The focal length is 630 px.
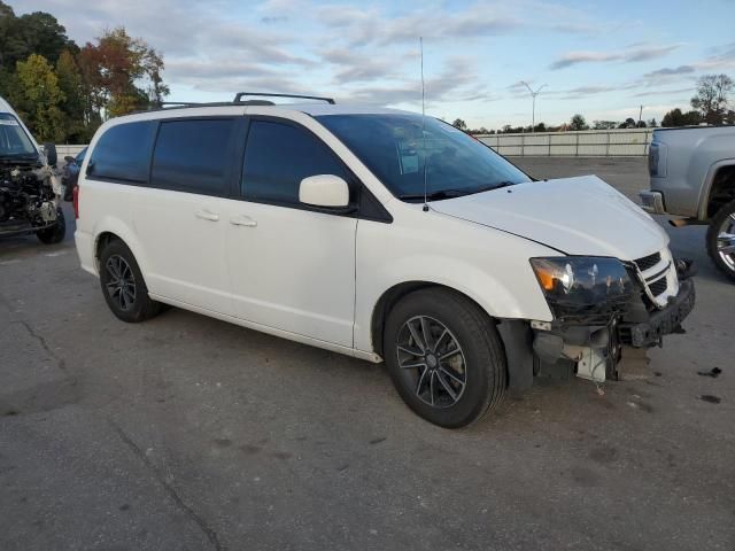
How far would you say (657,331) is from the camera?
126 inches

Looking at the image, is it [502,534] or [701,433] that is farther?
[701,433]

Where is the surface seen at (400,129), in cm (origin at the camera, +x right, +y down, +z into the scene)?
(23, -101, 432)

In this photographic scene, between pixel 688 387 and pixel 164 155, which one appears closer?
pixel 688 387

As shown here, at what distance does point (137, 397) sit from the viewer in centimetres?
405

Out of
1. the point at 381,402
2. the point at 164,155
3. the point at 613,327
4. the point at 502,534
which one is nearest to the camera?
the point at 502,534

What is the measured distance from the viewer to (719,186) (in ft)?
21.6

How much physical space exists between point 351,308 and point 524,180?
5.30ft

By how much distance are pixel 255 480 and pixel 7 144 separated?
9.02 metres

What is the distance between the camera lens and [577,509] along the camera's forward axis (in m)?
2.77

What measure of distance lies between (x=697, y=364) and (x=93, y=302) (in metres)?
5.57

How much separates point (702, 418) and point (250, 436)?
2.56 meters

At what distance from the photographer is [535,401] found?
3816 mm

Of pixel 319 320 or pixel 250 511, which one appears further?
pixel 319 320

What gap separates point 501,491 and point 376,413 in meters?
1.02

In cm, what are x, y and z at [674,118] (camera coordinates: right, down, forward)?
(2422, -1236, 4938)

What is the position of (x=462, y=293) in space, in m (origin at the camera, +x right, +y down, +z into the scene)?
(0.50, 0.09, 3.30)

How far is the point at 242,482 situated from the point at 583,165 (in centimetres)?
2942

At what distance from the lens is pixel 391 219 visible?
349 centimetres

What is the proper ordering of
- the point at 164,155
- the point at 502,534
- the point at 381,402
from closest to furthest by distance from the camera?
the point at 502,534, the point at 381,402, the point at 164,155

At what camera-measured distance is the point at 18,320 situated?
5895 millimetres

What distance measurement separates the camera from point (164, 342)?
201 inches

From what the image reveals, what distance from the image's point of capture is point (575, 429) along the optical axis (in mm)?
3477
